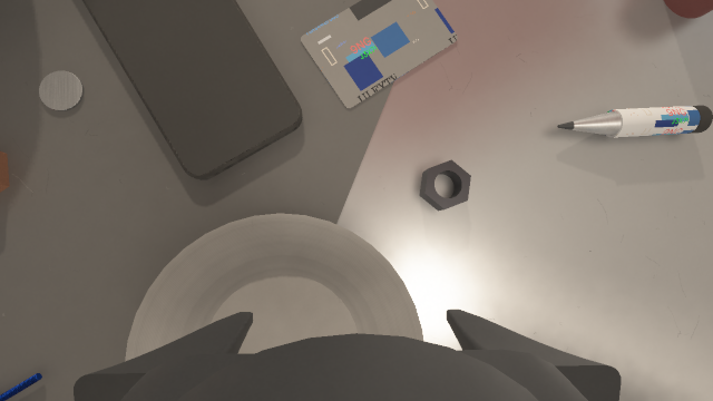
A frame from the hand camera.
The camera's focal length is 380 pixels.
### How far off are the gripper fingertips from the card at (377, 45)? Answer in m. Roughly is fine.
0.17 m

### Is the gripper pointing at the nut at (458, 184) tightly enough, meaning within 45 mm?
no

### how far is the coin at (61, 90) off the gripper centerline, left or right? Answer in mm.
left: 164 mm

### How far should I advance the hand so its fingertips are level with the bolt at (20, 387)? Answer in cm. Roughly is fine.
6 cm

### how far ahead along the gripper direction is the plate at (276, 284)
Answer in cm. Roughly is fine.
8 cm

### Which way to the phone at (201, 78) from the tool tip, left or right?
left

